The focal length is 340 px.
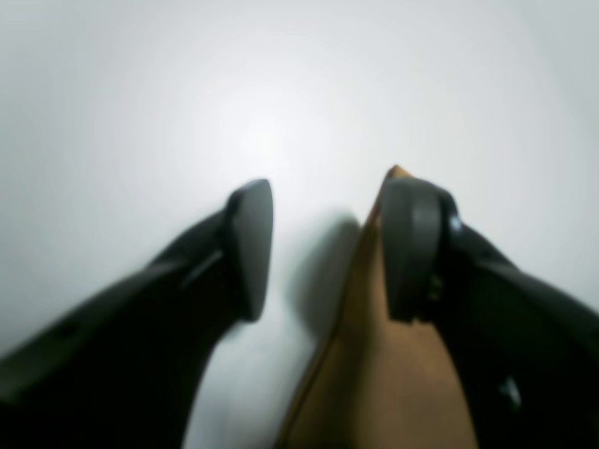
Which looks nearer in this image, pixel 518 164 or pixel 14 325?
pixel 14 325

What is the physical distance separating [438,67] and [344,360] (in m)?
0.137

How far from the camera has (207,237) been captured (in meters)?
0.087

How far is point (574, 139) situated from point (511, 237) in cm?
7.9

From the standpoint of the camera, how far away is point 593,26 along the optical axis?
191 millimetres

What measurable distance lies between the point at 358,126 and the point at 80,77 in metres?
0.096

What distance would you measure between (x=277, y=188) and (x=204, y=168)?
0.026m

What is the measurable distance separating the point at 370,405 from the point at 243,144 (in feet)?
0.372

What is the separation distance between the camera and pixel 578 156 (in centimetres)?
18.1

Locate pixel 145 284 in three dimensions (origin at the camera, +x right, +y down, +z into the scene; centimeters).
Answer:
(-3.1, 1.2, 7.1)

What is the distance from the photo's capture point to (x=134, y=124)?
4.54 inches

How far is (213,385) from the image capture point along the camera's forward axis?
0.386 feet

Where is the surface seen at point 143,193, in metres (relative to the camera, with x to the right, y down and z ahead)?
(-0.050, -0.010, 0.115)

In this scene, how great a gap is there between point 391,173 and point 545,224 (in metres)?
0.100

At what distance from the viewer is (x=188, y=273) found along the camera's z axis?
3.07 inches

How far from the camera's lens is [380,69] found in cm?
14.4

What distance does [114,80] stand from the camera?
11.4cm

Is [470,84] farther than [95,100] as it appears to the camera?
Yes

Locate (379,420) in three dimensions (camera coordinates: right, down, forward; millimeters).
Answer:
(33, 81, 135)

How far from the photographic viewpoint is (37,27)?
109 millimetres
